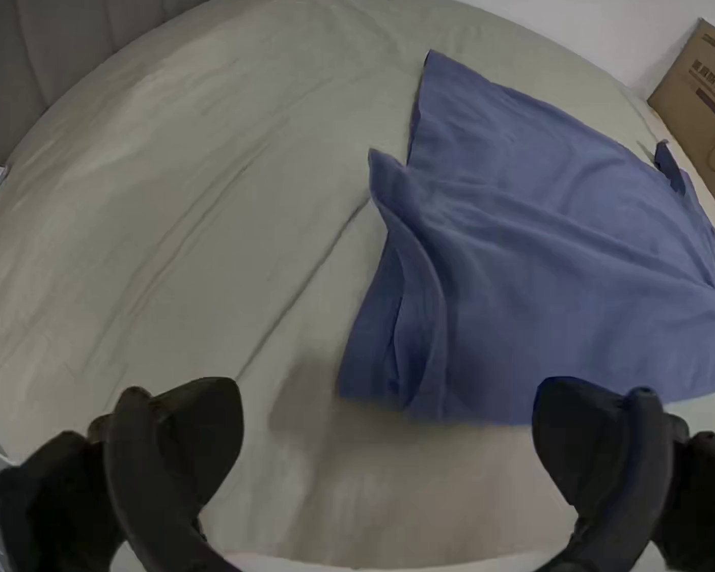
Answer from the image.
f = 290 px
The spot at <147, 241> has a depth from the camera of fifteen centimetres.
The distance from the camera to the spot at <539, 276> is seventeen centimetres.
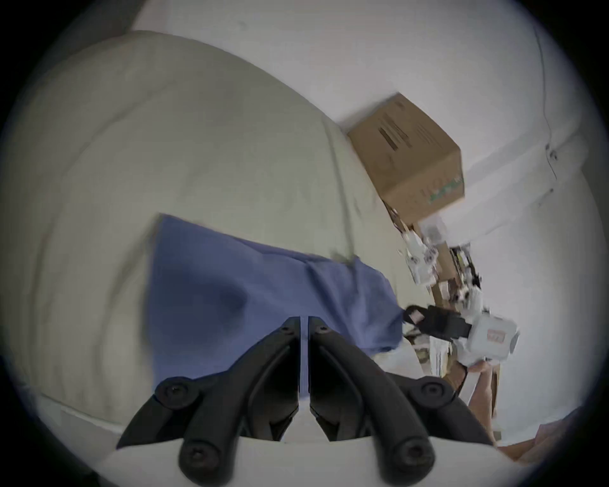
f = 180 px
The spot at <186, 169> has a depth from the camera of eighteen centimetres.
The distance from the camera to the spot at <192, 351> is eleven centimetres.
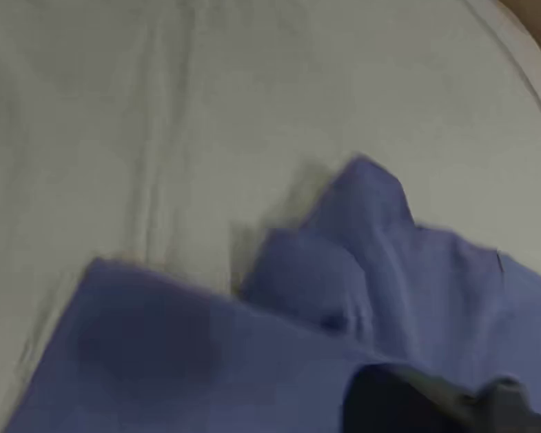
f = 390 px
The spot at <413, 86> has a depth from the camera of thirty-six centimetres.
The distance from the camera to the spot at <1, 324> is fourteen centimetres.
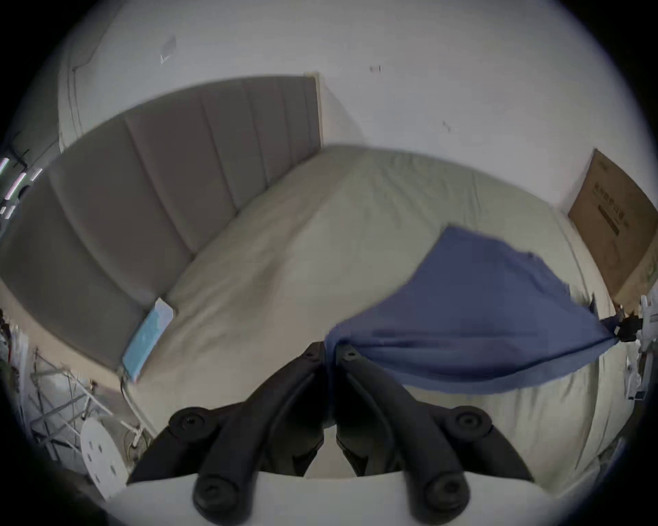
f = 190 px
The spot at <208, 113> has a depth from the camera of twenty-eight centimetres.
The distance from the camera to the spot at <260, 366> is twenty-two centimetres.
